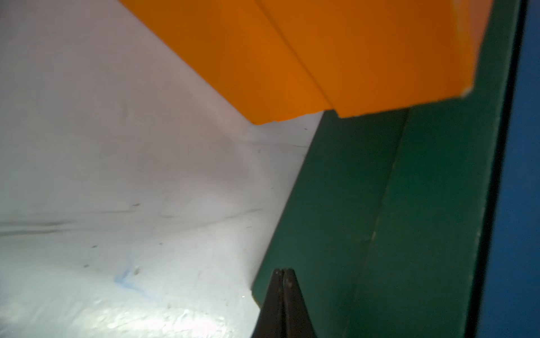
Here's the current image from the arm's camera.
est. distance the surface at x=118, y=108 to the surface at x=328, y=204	5.1 in
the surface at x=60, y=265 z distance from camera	3.4 in
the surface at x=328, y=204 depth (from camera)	5.1 in
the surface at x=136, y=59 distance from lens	3.8 in
